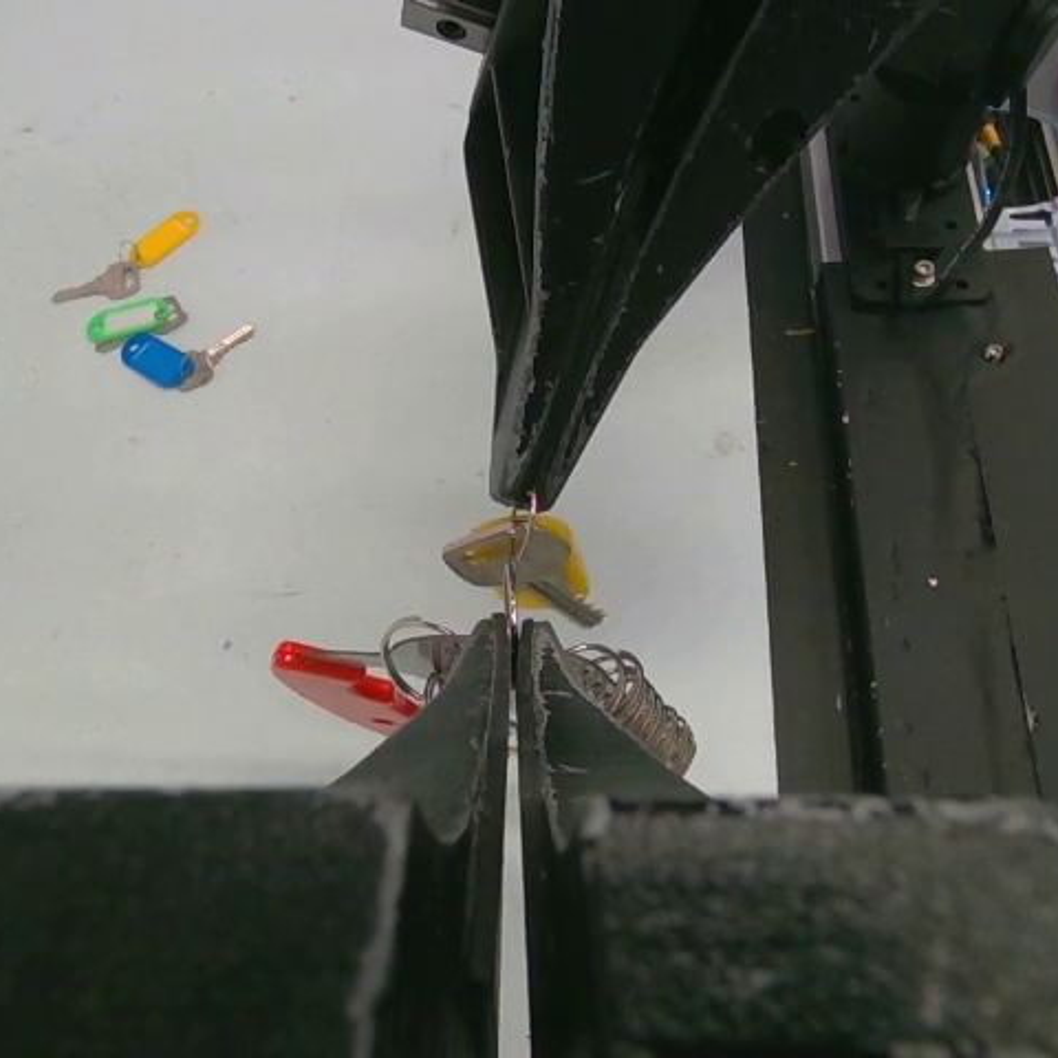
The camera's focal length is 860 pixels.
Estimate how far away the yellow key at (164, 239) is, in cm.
52.5
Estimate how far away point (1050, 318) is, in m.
0.434
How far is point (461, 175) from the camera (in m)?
0.520
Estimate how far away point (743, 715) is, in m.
0.371
